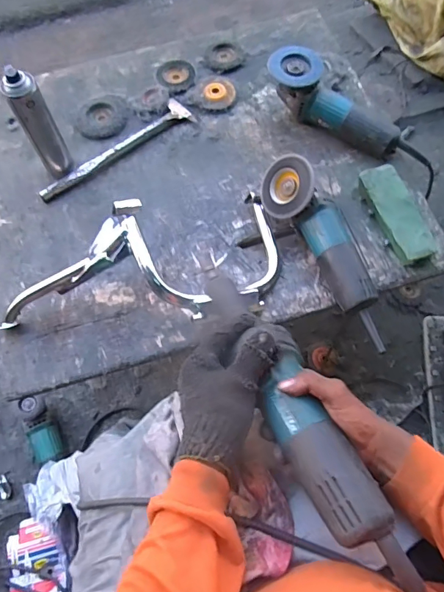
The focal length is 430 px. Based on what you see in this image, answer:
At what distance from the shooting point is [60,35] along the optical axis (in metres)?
1.610

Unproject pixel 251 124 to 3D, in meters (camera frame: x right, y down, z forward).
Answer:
(0.056, -0.331, 0.837)

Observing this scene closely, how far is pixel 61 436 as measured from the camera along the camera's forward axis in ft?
3.340

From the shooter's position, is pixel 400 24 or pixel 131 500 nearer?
pixel 131 500

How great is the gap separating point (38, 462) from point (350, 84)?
3.398ft

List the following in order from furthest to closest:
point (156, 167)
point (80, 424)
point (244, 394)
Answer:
point (80, 424), point (156, 167), point (244, 394)

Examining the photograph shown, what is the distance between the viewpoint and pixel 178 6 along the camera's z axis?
1654 millimetres

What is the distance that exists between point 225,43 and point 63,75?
0.341m

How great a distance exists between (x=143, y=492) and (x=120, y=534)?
5.0cm

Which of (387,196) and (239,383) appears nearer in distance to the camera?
(239,383)

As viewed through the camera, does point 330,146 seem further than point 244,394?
Yes

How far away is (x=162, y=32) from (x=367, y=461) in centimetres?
166.3

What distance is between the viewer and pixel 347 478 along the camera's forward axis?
39.9cm

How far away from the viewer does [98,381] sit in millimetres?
1053

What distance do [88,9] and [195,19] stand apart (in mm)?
402

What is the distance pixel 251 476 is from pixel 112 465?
0.583ft

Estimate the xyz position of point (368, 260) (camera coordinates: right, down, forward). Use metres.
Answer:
(0.247, -0.060, 0.734)

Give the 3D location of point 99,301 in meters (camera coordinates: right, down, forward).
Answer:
(-0.200, 0.009, 0.707)

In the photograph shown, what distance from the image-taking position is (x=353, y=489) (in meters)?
0.393

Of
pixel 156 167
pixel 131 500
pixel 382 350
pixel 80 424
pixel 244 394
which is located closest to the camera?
pixel 244 394

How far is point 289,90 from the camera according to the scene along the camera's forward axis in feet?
2.571

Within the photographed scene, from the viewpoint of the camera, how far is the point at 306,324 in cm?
108.9

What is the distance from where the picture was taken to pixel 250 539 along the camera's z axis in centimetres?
44.8
